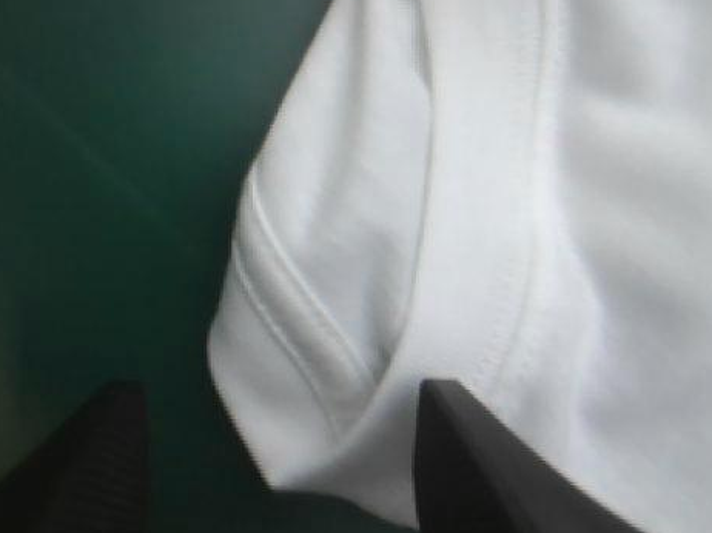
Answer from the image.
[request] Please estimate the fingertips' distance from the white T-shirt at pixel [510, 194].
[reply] Something like 2.3 in.
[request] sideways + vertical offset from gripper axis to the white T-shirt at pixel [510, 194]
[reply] The gripper should go 1.6 in to the right and 1.2 in up.
